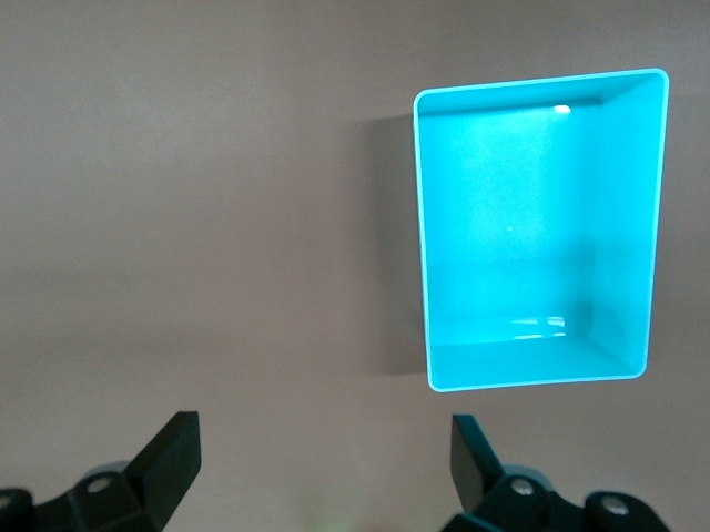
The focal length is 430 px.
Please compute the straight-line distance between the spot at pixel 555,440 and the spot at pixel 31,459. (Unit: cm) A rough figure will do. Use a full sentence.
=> The Euclidean distance from the spot at pixel 555,440 to the spot at pixel 31,459 measures 77 cm.
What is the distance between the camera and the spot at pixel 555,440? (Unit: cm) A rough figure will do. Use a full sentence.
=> The camera is separated from the spot at pixel 555,440 by 61 cm.
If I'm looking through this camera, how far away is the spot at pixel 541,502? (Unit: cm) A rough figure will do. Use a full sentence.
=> Measured from the camera, the spot at pixel 541,502 is 10 cm away.
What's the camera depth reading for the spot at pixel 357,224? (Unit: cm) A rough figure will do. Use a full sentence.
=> Measured from the camera, the spot at pixel 357,224 is 54 cm away.
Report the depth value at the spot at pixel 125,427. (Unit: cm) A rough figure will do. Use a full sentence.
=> The spot at pixel 125,427 has a depth from the camera of 62 cm.
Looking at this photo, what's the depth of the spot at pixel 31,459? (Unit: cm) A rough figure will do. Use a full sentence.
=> From the lens, the spot at pixel 31,459 is about 63 cm away.
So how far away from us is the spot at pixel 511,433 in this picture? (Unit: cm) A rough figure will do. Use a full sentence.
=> The picture puts the spot at pixel 511,433 at a depth of 60 cm.
